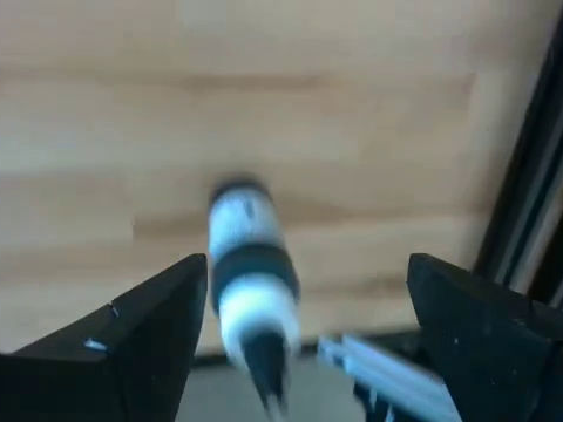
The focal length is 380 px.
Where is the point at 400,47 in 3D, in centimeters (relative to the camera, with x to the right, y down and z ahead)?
(5.7, -7.8, 18.2)

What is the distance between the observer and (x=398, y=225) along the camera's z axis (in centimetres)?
23.6

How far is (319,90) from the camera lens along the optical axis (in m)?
0.187

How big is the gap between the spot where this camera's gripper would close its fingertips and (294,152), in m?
0.104

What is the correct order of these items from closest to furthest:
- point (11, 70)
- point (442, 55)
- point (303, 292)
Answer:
point (11, 70)
point (442, 55)
point (303, 292)

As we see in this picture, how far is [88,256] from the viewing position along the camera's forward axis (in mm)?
211

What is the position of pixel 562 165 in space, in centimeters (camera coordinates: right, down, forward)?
(15.5, -2.5, 21.0)

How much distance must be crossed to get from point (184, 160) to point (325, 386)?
8.45 inches

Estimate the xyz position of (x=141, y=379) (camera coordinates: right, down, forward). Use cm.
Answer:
(-2.5, 3.0, 6.8)

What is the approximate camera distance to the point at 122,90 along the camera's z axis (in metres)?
0.172

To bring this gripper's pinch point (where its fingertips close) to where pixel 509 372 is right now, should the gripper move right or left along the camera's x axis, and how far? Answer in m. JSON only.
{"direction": "right", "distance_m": 0.030}

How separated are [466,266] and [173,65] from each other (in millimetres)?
225

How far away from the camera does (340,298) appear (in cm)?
25.9

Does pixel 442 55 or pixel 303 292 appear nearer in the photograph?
pixel 442 55

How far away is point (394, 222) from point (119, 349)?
19.9cm

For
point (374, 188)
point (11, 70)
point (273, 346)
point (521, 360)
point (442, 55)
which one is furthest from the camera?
point (374, 188)

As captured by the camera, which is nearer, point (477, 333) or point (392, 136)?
point (477, 333)

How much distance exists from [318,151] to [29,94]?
136 millimetres

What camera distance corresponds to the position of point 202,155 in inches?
7.61

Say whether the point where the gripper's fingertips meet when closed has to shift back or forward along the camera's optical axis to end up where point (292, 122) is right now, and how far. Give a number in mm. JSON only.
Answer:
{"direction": "forward", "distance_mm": 83}

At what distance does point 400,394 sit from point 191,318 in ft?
0.716

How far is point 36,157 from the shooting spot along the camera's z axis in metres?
0.180

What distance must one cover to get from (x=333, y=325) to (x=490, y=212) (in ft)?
0.422

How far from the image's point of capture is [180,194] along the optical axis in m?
0.202

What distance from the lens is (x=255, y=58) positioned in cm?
17.4

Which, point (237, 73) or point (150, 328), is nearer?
point (150, 328)

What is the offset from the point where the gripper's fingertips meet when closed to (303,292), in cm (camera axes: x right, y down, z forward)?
(0.4, 3.5, 14.2)
